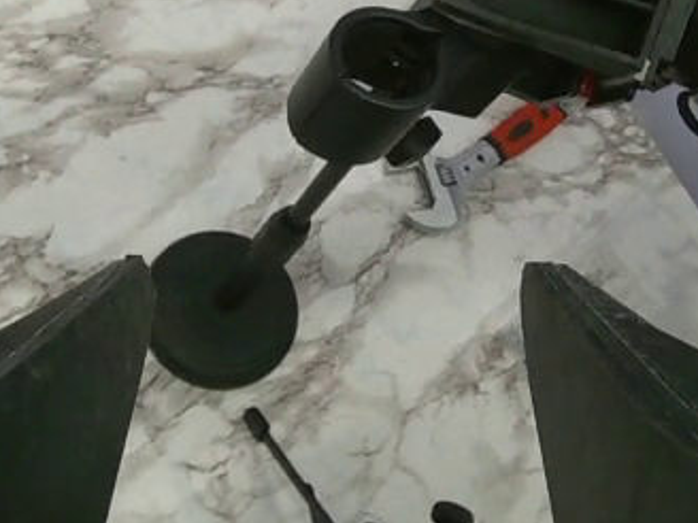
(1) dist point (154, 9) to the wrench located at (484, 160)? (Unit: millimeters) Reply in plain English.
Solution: The distance separating point (154, 9) and the wrench located at (484, 160) is roughly 304 millimeters.
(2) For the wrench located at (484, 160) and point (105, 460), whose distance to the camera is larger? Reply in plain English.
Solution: Comparing how far the wrench located at (484, 160) and point (105, 460) are from the camera, the farther is the wrench located at (484, 160).
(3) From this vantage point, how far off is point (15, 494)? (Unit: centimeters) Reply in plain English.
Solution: Point (15, 494) sits 9.8 centimeters from the camera.
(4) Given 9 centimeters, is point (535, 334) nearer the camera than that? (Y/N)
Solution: N.
